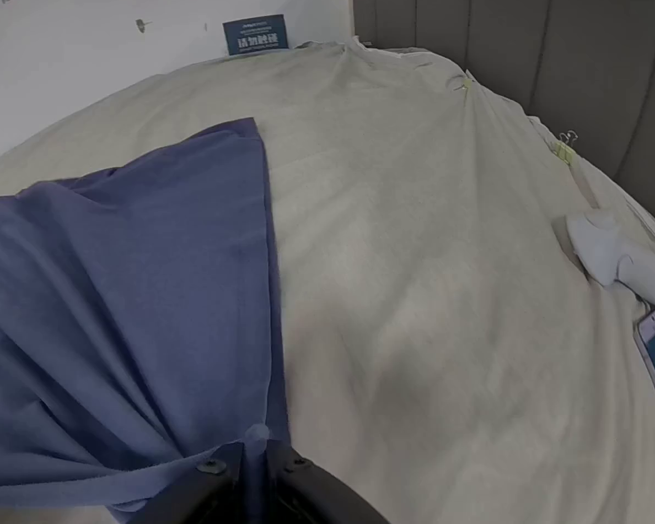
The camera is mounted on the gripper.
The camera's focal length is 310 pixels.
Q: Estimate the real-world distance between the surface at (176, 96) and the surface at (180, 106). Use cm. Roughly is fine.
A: Roughly 8 cm in a straight line.
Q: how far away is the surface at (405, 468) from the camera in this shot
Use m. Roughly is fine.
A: Somewhere near 0.13 m.
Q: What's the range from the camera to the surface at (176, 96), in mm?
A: It's about 482 mm away.
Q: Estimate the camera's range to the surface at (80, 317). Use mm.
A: The surface at (80, 317) sits about 153 mm away.
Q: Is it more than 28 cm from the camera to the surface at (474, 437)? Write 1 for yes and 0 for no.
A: 0
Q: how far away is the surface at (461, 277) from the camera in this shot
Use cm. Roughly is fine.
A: It's roughly 19 cm from the lens.
